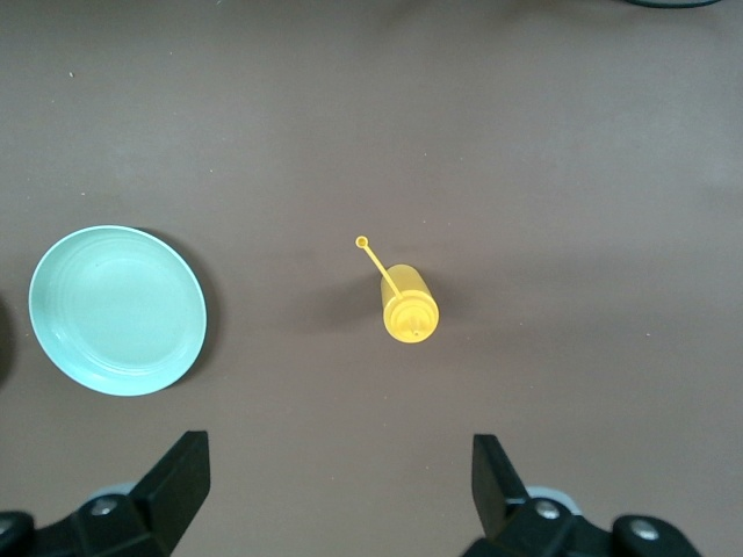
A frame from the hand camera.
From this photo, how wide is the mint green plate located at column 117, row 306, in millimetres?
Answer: 196
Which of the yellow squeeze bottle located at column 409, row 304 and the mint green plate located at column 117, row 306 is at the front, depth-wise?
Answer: yellow squeeze bottle
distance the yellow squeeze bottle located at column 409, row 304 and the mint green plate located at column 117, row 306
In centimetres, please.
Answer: 36
